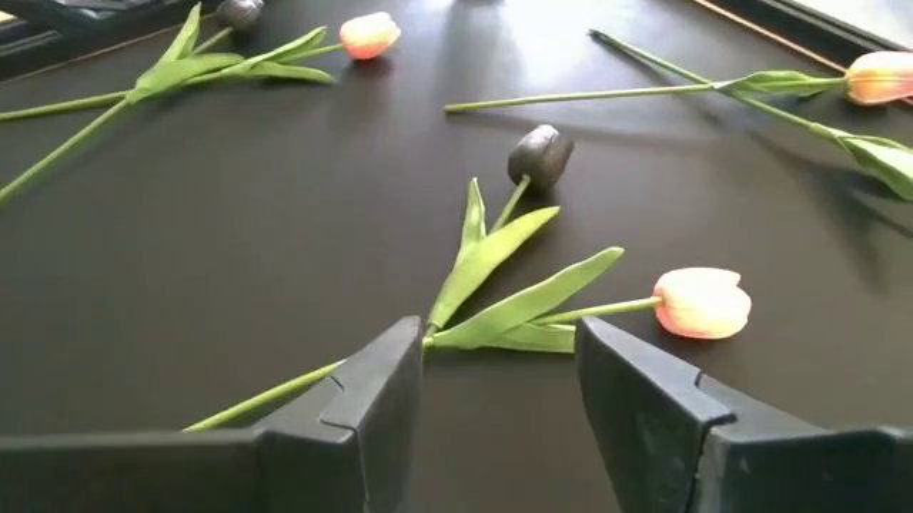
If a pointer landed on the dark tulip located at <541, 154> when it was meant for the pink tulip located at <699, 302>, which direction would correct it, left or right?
right
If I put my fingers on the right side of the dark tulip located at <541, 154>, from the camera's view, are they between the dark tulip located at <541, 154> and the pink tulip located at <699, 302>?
yes
